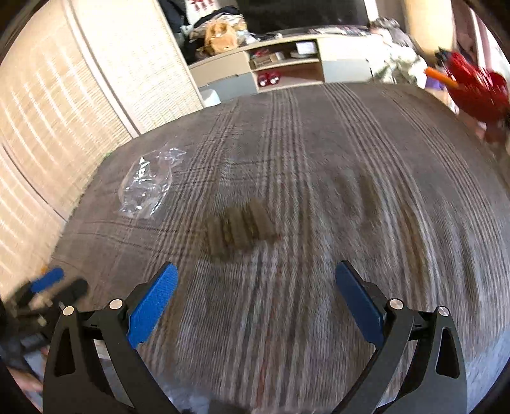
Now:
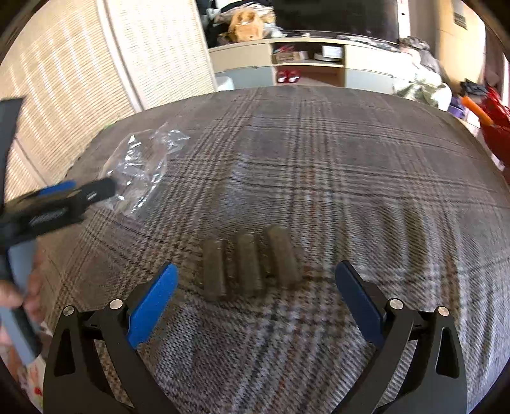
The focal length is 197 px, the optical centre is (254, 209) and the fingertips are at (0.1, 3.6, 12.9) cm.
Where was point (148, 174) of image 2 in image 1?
[158, 185]
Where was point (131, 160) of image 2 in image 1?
[143, 177]
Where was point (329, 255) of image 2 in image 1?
[296, 216]
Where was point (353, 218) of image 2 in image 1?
[314, 188]
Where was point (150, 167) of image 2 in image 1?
[159, 180]
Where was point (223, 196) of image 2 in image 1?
[217, 191]
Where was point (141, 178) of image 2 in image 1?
[153, 189]
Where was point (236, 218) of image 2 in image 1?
[228, 204]
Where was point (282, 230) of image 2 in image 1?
[260, 206]
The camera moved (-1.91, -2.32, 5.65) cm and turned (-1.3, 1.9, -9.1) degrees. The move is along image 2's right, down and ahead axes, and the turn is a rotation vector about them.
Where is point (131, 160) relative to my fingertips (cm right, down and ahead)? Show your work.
Match in image 1: (143, 177)
Lens distortion: too large to triangulate
Depth ≈ 17.9 cm
Right of the camera ≈ -13.5 cm
Down from the camera ≈ -5.4 cm
From the fingertips = (right, down, depth) - fingertips = (-13.5, -5.4, 17.9) - (0.1, 3.6, 12.9) = (-13.6, -9.0, 5.0) cm
Between the fingers? no
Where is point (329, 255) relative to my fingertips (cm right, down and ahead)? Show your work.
Match in image 1: (296, 216)
Lens distortion: too large to triangulate
Depth ≈ 12.5 cm
Right of the camera ≈ 5.1 cm
Down from the camera ≈ 3.2 cm
From the fingertips = (right, down, depth) - fingertips = (5.1, 3.2, 12.5) - (0.1, 3.6, 12.9) = (5.0, -0.4, -0.4) cm
Between the fingers? no
